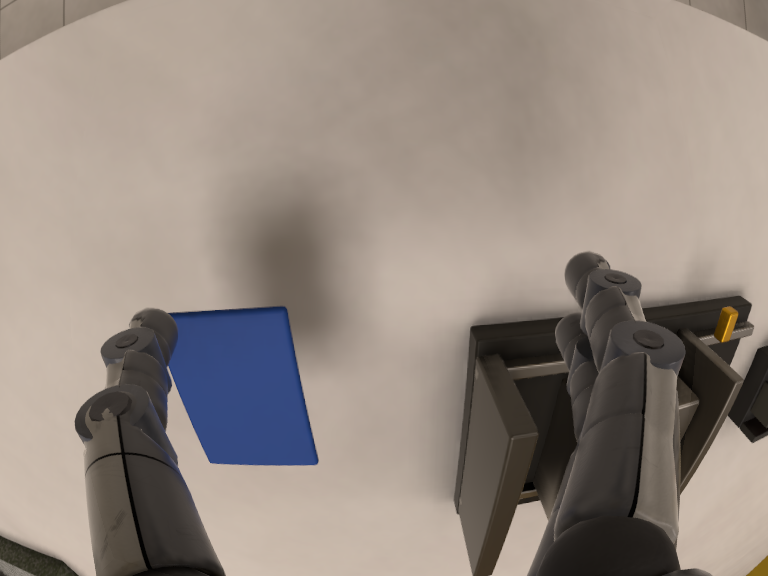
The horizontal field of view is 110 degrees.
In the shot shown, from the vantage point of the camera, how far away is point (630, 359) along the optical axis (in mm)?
65

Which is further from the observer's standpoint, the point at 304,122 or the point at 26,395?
the point at 26,395

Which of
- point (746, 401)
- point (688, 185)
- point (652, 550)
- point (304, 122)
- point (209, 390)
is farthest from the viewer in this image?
point (746, 401)

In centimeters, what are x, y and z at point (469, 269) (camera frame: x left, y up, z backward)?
(-4.8, 1.0, -22.2)

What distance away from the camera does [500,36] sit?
6.63 inches

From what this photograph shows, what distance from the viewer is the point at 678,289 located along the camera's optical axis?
0.777 ft

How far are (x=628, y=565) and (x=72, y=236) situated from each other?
28.6cm

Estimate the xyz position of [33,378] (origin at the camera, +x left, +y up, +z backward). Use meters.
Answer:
(0.299, -0.077, -0.242)

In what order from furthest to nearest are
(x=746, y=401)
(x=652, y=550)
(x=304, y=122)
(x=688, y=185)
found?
1. (x=746, y=401)
2. (x=688, y=185)
3. (x=304, y=122)
4. (x=652, y=550)

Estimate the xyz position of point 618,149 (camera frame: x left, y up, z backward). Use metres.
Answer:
(-0.136, 0.080, -0.195)

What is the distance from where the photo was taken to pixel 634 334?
7.1cm

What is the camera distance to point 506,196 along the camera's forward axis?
20.5 cm

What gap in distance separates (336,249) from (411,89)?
0.303 ft

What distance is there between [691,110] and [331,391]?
0.984 feet

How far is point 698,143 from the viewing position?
19.2 cm

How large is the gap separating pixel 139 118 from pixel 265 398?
0.528 feet

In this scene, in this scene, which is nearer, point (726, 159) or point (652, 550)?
point (652, 550)

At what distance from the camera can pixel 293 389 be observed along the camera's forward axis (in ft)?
0.54

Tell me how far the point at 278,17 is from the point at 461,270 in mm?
167

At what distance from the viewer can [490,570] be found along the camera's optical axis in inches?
8.94

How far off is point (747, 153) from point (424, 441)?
327 millimetres

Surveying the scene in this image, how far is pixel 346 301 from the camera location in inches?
8.91

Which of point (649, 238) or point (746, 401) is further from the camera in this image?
point (746, 401)
